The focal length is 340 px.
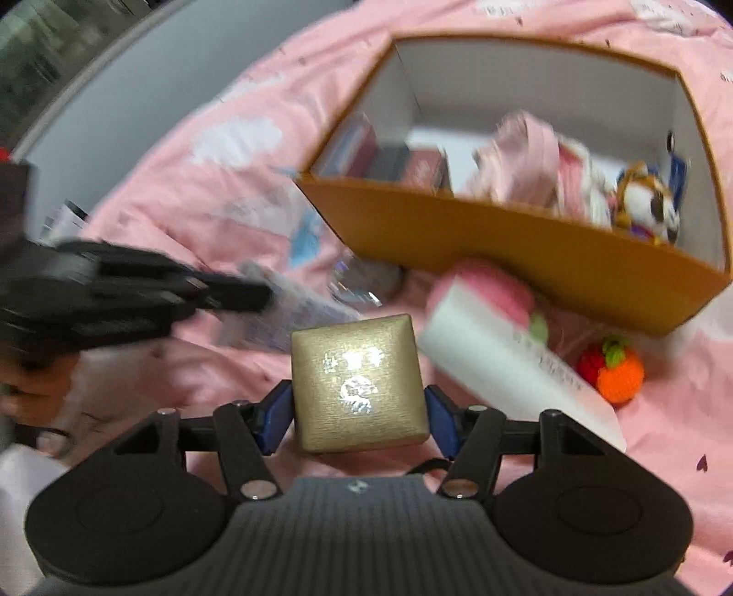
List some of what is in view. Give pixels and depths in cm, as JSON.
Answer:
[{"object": "pink quilt", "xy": [216, 193], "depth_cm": 32.9}, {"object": "white sheet", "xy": [504, 367], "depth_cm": 17.0}, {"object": "gold cube-shaped box", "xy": [360, 385], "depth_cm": 13.5}]

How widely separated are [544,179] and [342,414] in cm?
18.5

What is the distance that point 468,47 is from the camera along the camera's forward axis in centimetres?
25.5

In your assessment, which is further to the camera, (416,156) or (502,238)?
(416,156)

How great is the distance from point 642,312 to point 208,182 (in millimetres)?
428

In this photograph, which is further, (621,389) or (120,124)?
(120,124)

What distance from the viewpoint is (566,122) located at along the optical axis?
28.5 centimetres

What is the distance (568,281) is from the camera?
207 millimetres

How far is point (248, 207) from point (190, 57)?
140.6cm

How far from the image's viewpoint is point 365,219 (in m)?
0.252

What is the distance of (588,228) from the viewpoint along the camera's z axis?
15.1 cm

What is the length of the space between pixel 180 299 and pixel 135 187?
1.257ft

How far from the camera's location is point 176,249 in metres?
0.320

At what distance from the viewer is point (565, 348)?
0.235 metres

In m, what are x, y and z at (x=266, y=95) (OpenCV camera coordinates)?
(-0.159, -0.365, 0.490)

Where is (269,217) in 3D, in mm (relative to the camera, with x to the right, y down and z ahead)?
(-92, -94, 334)

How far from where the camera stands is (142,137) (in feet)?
3.488

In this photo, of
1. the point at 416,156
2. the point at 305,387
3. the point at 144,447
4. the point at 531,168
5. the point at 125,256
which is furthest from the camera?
the point at 416,156
